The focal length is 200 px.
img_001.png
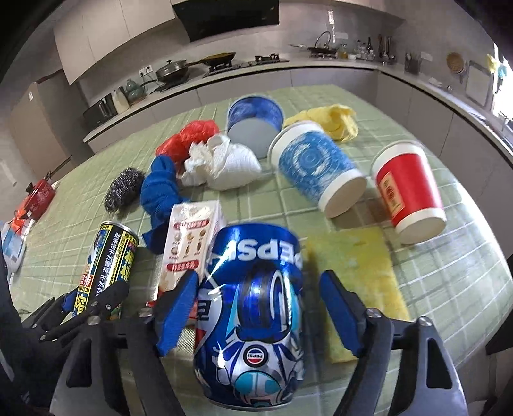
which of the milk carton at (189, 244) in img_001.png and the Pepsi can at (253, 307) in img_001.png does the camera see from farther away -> The milk carton is more distant.
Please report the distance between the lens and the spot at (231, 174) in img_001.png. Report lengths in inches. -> Close to 7.8 inches.
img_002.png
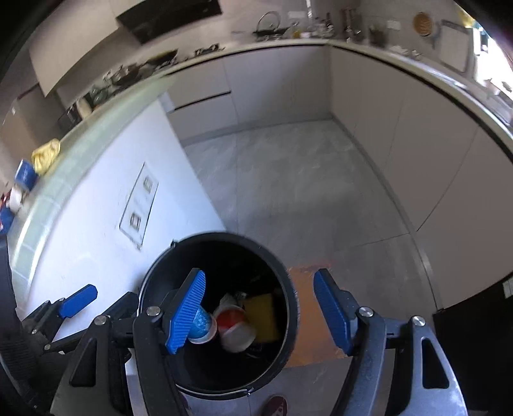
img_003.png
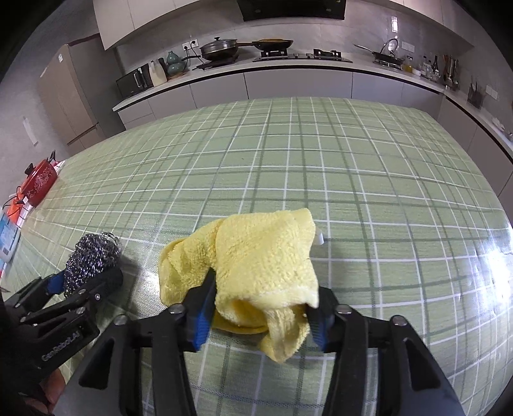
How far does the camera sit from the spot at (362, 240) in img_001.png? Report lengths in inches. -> 5.2 inches from the camera.
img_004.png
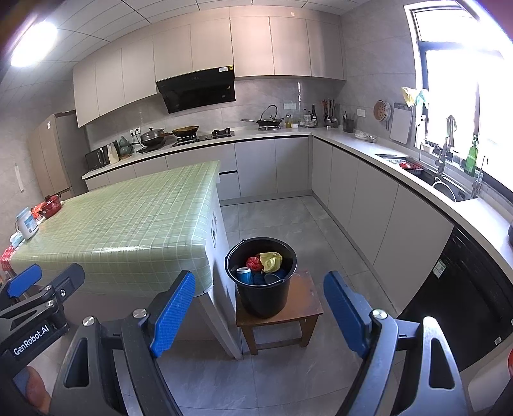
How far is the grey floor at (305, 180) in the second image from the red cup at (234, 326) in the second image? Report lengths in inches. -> Around 40.7 inches.
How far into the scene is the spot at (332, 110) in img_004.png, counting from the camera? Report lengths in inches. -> Close to 81.6 inches.
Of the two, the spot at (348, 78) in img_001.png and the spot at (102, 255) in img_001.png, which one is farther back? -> The spot at (348, 78) in img_001.png, it's more distant.
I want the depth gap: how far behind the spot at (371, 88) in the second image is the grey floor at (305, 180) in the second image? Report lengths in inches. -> Depth difference is 16.2 inches.
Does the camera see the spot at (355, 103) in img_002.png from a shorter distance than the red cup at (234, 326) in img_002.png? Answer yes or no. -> No
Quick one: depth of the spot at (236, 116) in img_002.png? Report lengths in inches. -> 59.6 inches or so.
